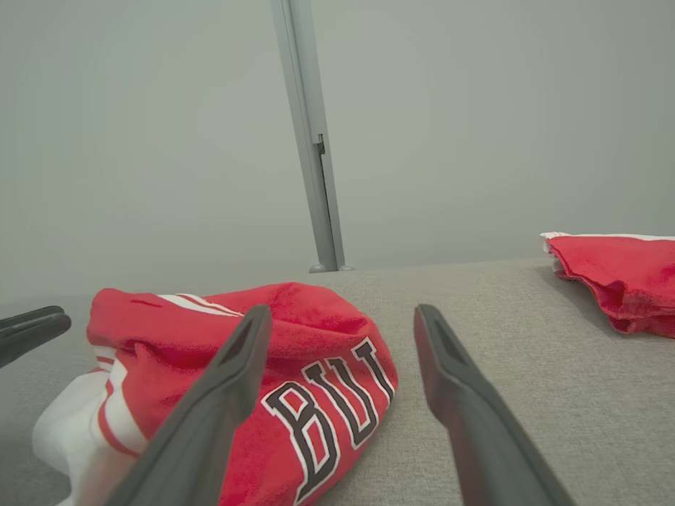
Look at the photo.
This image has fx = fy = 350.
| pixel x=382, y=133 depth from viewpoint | 646 millimetres |
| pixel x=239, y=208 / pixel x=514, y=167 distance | 532 millimetres |
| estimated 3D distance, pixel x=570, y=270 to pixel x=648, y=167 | 465 millimetres |
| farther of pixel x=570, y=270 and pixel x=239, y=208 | Pixel x=239, y=208 |
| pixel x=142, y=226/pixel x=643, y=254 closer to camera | Pixel x=643, y=254 |
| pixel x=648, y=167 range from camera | 601 millimetres |
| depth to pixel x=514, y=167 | 636 millimetres |
